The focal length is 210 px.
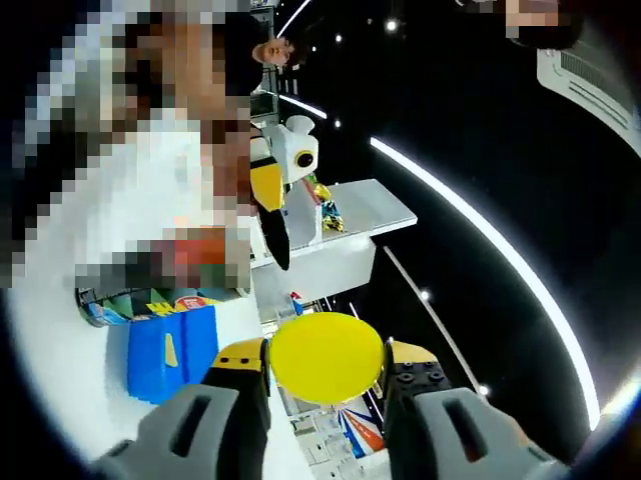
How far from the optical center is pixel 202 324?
32.3 cm

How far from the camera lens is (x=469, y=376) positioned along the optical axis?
1.88 m

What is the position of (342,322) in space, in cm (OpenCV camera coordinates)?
(0.5, 4.3, 10.6)

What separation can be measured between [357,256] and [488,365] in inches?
107.27

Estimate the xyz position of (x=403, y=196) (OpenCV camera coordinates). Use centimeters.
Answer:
(105.3, -66.4, 300.2)

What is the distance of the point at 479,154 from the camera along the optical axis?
1658 millimetres

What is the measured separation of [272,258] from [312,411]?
1.78 m

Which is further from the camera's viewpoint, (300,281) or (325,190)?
(300,281)

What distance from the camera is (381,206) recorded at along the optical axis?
173.6 cm

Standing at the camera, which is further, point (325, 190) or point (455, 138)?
point (455, 138)

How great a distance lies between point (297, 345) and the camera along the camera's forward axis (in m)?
0.10

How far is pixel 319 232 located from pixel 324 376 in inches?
49.99

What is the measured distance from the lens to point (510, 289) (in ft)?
5.49

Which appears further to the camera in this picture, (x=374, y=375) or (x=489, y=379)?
(x=489, y=379)

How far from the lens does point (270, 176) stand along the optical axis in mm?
170

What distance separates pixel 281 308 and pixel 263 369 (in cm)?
295.9

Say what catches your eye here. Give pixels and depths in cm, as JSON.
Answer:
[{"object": "yellow lid", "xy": [326, 357], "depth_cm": 9.2}]

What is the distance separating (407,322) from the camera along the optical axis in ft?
11.94
